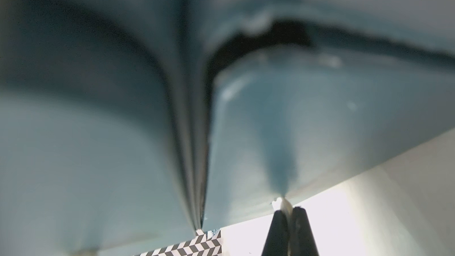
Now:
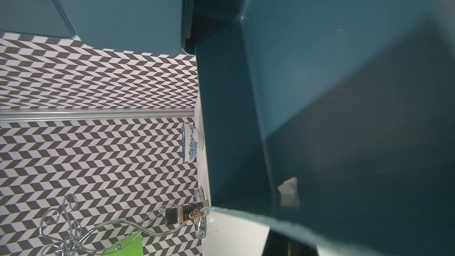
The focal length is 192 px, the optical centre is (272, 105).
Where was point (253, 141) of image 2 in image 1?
out of view
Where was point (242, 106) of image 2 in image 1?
out of view
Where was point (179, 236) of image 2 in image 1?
out of view
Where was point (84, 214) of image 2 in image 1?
out of view
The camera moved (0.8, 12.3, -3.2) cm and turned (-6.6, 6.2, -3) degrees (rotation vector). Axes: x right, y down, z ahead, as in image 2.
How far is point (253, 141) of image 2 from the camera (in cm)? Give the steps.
Same point in image 1: out of view, so can't triangulate
Estimated depth ~ 17.1 cm
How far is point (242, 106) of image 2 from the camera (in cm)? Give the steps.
Same point in image 1: out of view, so can't triangulate
Estimated depth ~ 17.6 cm
